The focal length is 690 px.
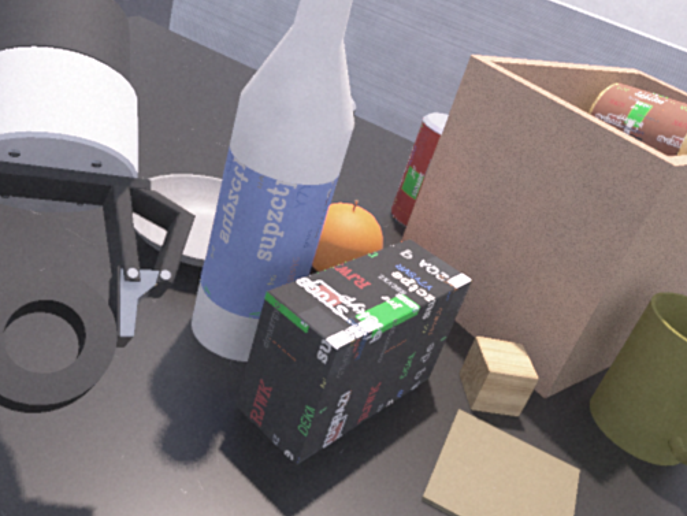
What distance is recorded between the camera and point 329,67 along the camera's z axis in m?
0.418

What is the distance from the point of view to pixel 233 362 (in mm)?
509

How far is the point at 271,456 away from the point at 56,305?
0.190 meters

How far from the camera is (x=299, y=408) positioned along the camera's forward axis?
0.430 metres

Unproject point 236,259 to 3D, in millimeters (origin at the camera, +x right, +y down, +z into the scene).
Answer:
(-73, 1, 471)

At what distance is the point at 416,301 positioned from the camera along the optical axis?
460mm

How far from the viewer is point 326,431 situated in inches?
17.75

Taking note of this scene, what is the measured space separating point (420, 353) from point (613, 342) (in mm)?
211

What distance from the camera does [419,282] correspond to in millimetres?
482

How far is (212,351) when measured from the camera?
51.2 cm

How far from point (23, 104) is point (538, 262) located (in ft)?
1.318

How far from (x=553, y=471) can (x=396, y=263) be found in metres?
0.189

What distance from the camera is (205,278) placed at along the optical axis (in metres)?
0.499

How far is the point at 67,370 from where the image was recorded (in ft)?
0.969

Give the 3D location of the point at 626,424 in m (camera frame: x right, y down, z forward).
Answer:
(0.223, 0.132, 0.541)

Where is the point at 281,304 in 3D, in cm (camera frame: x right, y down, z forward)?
(-3.7, 2.8, 41.8)
